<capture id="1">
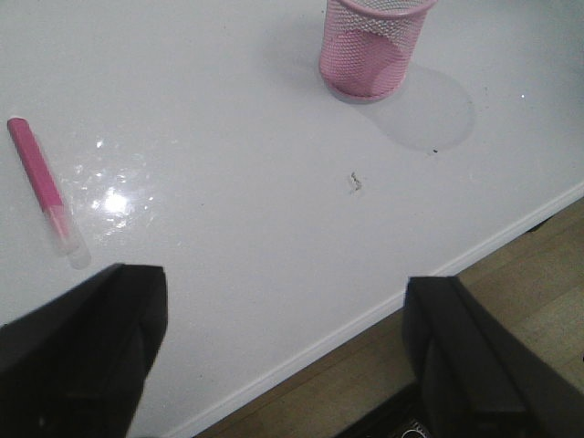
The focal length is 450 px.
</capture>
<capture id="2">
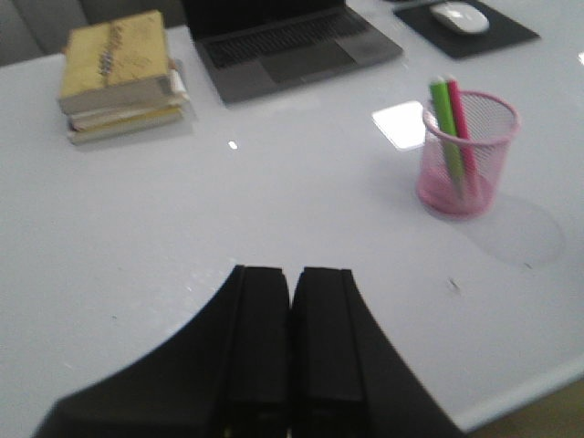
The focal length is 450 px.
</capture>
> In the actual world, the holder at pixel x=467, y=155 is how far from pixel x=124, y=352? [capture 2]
about 34.6 centimeters
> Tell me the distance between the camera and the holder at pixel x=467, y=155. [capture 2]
about 40.7 centimeters
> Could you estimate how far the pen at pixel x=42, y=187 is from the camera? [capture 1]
about 34.1 centimeters
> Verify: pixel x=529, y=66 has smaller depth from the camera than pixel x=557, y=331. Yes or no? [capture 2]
no
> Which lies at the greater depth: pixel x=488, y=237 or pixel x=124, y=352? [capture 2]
pixel x=488, y=237
